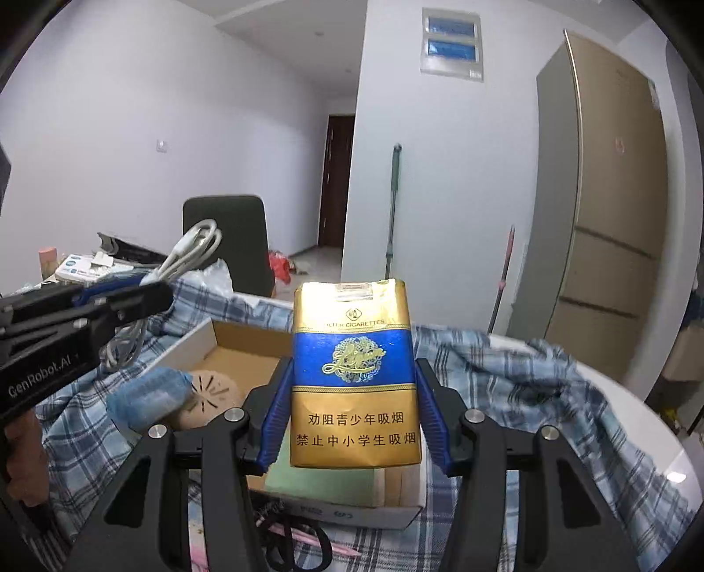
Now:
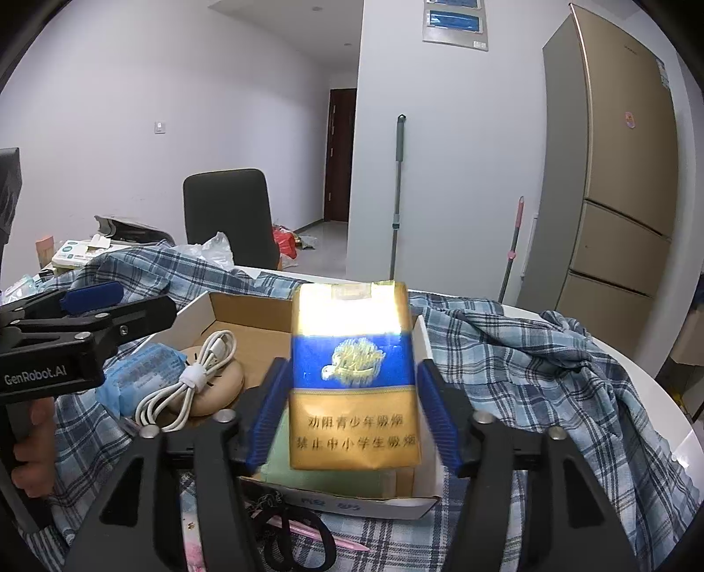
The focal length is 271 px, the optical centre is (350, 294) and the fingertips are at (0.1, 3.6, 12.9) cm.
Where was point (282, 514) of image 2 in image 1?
[283, 521]
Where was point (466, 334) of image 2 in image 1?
[452, 364]
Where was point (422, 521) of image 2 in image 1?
[408, 531]
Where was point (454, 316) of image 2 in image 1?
[441, 347]
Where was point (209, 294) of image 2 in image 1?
[212, 321]
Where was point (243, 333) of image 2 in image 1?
[243, 359]
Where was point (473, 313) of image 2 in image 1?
[459, 345]
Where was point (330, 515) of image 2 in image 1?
[325, 525]
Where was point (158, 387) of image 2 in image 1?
[165, 404]
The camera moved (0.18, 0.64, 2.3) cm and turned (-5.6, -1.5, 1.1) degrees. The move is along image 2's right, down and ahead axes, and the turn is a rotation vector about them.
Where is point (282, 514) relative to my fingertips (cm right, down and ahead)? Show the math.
Match in image 1: (283, 521)
Lens distortion: too large to triangulate
Depth ≈ 10.2 cm
Right of the camera ≈ -3.6 cm
Down from the camera ≈ 11.4 cm
From the fingertips = (right, down, depth) - fingertips = (-3.6, 11.4, 10.2) - (0.1, 3.6, 12.9) = (-3.7, 7.8, -2.7) cm
Would the fingertips close on that exact spot? no
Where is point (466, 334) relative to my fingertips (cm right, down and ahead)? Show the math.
Match in image 1: (452, 364)
Lens distortion: small
Without the rotation = (452, 364) rotated by (5.6, 1.5, -1.1) degrees = (459, 335)
Shift in x = 459 - 466 = -7 px, too small to triangulate
Depth ≈ 30.7 cm
Right of the camera ≈ 14.1 cm
Down from the camera ≈ 4.9 cm
From the fingertips = (right, down, depth) - fingertips = (14.1, 4.9, 30.7) - (0.1, 3.6, 12.9) = (14.0, 1.3, 17.8) cm
Would the fingertips close on that exact spot? no
